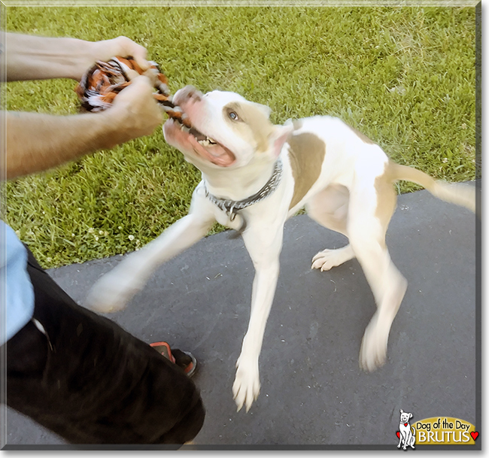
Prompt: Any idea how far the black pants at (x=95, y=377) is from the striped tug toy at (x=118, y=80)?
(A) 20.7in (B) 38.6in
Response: A

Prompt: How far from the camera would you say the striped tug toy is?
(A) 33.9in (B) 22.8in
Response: A

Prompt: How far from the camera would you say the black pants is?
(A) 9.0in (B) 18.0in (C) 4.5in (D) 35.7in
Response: D

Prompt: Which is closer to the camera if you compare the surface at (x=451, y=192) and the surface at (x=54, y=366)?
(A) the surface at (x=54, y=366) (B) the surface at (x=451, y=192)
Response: A

